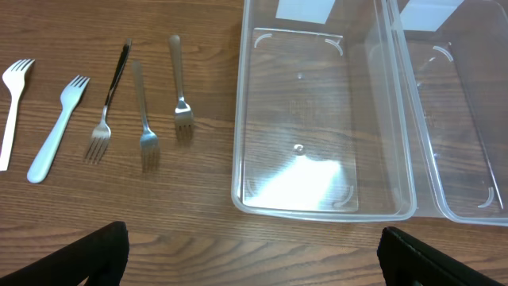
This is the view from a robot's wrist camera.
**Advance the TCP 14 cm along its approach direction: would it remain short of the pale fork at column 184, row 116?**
yes

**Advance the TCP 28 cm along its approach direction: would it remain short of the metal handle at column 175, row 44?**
yes

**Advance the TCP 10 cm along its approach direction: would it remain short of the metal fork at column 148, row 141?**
yes

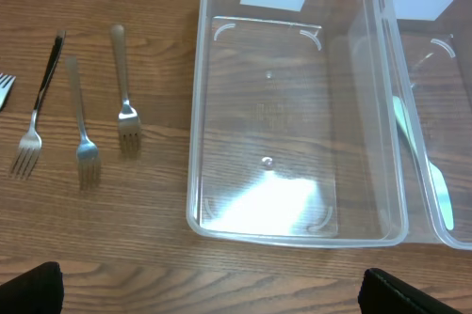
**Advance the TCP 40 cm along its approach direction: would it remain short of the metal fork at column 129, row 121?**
no

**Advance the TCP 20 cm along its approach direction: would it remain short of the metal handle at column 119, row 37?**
yes

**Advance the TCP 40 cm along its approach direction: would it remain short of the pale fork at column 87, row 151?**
no

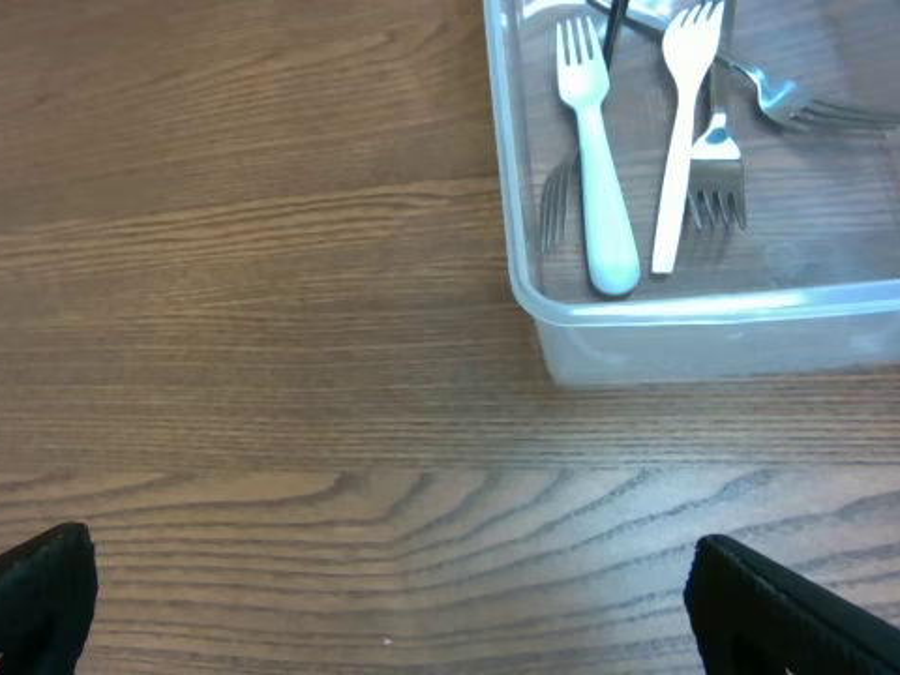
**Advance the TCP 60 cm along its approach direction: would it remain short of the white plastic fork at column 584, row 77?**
no

